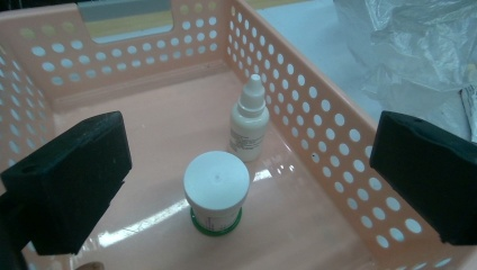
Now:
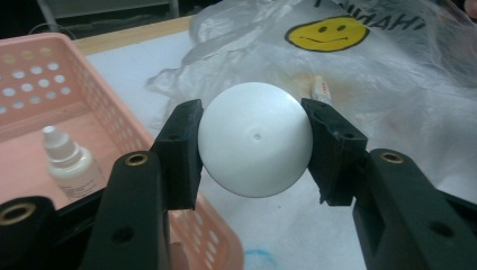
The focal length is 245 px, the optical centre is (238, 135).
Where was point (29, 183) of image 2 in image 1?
[189, 128]
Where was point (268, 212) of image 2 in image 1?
hidden
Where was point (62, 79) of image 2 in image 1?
[214, 34]
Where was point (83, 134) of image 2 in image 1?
[227, 91]
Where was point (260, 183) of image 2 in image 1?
moved
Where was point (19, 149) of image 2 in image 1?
[176, 95]
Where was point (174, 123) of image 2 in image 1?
on the gripper
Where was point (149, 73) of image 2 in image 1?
hidden
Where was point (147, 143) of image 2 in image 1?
[349, 105]
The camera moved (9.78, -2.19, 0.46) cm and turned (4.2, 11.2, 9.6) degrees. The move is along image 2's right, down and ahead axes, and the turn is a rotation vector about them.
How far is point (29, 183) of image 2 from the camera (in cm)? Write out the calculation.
Match in image 1: (189, 128)
Lens distortion: small
Without the rotation = (189, 128) rotated by (-4.2, -11.2, -9.6) degrees = (138, 159)
Shift in x = 138 - 29 = 109 px
Pixels from centre = 138 - 238 = -100 px
Depth = (focal length * move right - pixels from centre * move ahead) / shift = (245 * 9.78 - (-100) * 0.46) / 109 = (2396.1 - (-46)) / 109 = 2442.1 / 109 = 22.4 cm
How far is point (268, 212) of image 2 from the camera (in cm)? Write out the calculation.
Match in image 1: hidden, so can't triangulate
Estimated depth ≈ 22.9 cm
